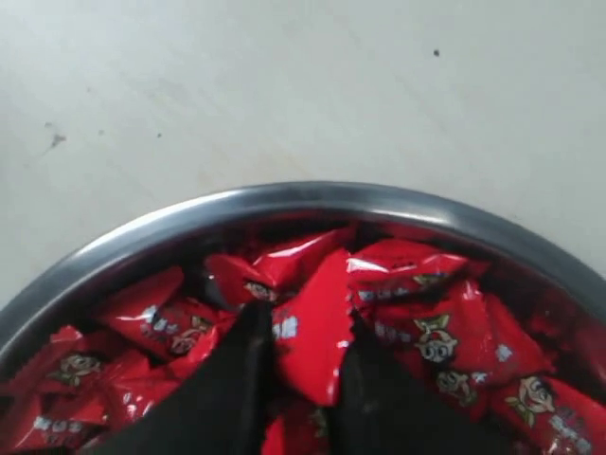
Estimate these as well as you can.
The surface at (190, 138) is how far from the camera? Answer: 14.9 centimetres
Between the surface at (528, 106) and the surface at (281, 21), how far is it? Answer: 8.1 centimetres
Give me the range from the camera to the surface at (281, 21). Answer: 14.3 centimetres
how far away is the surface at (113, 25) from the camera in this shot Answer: 14.4 centimetres
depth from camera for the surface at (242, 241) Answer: 13.4 centimetres
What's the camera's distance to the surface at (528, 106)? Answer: 14.6 centimetres
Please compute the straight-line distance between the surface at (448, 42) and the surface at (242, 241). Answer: 8.7 centimetres
